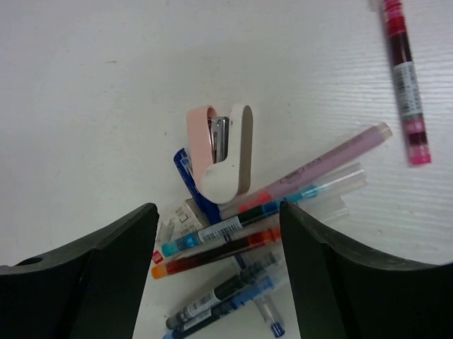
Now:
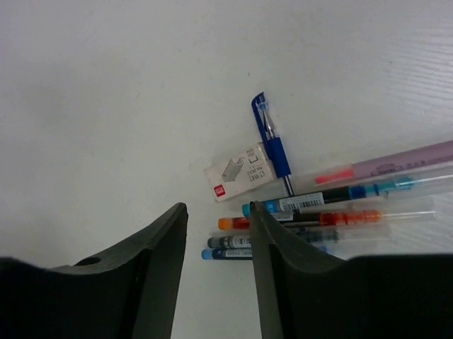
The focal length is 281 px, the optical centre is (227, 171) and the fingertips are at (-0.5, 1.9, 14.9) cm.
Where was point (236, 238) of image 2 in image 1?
[190, 305]
